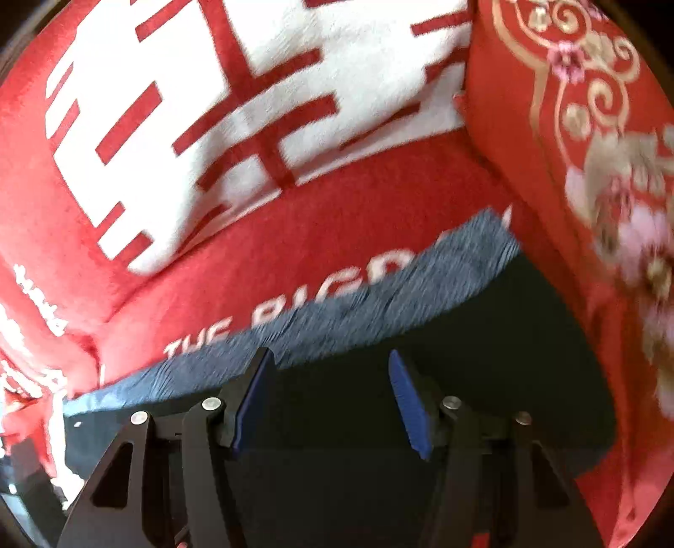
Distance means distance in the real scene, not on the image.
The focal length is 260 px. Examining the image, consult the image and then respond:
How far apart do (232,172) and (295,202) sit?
0.224 feet

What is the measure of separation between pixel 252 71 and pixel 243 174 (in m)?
0.08

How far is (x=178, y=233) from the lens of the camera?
0.20m

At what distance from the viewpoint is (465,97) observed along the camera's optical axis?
0.14 meters

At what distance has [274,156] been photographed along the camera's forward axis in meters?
0.17

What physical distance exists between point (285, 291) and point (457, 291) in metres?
0.12

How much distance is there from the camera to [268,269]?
0.21 metres

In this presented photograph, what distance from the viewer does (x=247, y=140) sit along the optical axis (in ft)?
0.51

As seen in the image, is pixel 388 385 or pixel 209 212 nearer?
pixel 388 385

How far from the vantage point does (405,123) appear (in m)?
0.18

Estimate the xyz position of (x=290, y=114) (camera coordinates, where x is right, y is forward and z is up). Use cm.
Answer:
(-2.7, 14.7, 11.8)

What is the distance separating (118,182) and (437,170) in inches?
10.03

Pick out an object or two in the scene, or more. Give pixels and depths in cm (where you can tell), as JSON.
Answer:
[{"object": "black cloth", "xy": [505, 358], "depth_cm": 9.9}, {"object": "patterned band", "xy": [379, 304]}]

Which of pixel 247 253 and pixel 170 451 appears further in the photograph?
pixel 247 253

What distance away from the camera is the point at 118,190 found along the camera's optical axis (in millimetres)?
143

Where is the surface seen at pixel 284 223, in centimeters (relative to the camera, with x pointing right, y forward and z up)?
(-4.1, 22.2, 5.6)

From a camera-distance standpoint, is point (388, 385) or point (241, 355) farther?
point (241, 355)

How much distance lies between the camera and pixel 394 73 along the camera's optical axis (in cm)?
13.2
